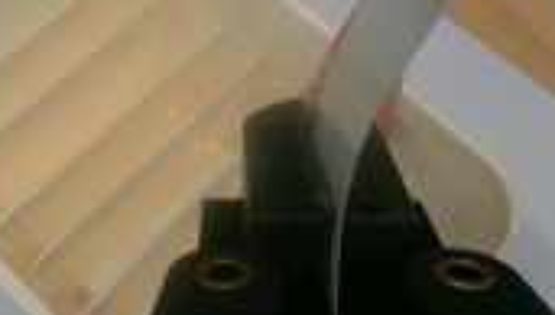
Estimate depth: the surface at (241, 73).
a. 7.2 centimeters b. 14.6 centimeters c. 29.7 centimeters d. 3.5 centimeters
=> c.
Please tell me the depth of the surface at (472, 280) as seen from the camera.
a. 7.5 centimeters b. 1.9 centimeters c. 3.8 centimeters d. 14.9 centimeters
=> a.
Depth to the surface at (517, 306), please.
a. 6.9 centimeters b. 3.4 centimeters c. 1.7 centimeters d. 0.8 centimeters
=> a.
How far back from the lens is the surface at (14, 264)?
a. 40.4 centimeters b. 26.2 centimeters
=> b.
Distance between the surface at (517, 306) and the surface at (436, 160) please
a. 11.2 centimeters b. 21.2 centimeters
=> b.
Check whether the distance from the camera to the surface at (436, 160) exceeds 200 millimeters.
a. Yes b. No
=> a.
